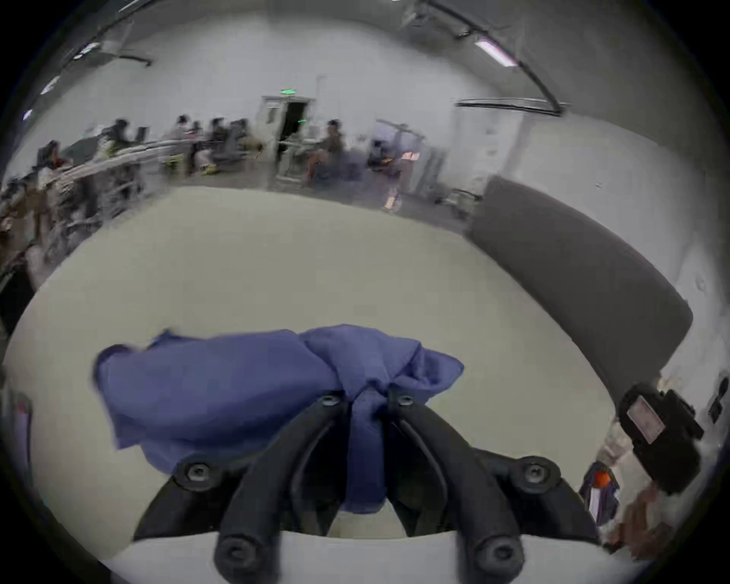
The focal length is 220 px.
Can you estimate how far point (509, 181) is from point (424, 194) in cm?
about 566.7 centimeters
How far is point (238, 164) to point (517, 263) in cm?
about 516.1 centimeters
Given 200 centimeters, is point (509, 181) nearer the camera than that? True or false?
true
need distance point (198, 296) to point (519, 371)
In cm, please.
about 74.7 centimeters
